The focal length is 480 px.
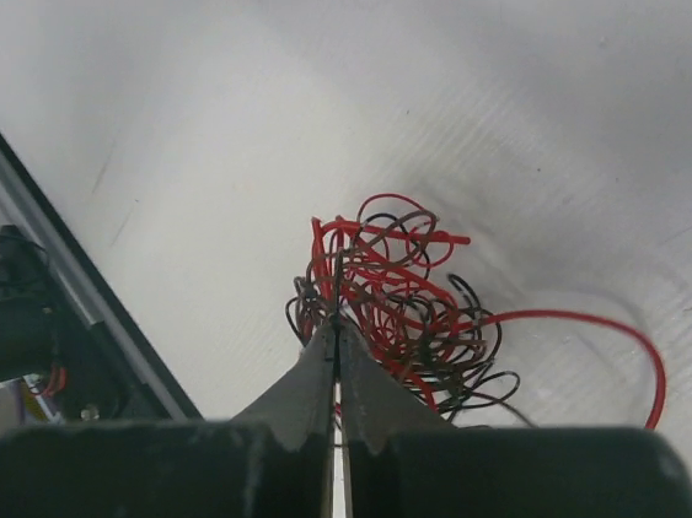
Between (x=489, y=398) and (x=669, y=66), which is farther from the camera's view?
(x=489, y=398)

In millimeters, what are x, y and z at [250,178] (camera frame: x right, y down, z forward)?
(-56, -47, 281)

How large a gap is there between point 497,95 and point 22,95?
0.381 meters

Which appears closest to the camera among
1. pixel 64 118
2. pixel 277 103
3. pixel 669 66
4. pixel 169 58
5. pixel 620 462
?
pixel 620 462

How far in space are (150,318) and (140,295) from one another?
0.060ft

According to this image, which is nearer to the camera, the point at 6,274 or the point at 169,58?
the point at 169,58

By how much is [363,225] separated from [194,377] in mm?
175

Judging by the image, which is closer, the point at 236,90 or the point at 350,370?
the point at 350,370

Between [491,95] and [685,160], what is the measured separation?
7.9 cm

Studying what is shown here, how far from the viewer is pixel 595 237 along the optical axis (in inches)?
7.71

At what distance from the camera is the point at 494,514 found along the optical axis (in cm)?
2.9

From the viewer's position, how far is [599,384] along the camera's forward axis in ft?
0.655

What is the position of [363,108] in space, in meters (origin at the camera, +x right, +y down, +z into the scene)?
(0.009, -0.075, 0.241)

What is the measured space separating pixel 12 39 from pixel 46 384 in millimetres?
285

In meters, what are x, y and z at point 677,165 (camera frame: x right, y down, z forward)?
(0.124, -0.035, 0.180)

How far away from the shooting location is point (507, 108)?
0.683 ft

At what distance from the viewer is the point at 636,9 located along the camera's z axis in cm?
18.3

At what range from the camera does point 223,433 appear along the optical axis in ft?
0.108

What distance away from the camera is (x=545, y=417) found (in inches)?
8.33

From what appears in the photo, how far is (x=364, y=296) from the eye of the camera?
207mm

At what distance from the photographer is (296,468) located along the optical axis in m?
0.042

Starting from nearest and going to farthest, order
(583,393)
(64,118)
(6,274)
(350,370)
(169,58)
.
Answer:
(350,370) → (583,393) → (169,58) → (64,118) → (6,274)

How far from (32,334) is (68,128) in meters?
0.160
